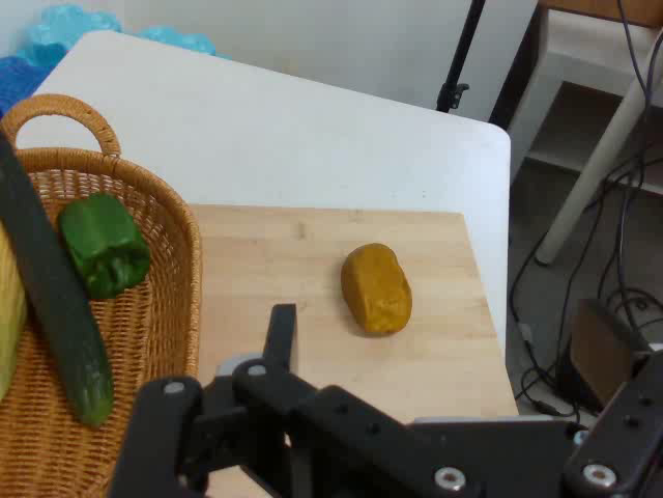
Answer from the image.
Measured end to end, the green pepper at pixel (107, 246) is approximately 9 cm.
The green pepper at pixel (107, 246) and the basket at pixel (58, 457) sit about 17 cm from each other.
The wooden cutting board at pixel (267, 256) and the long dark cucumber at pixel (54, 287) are 21 cm apart.
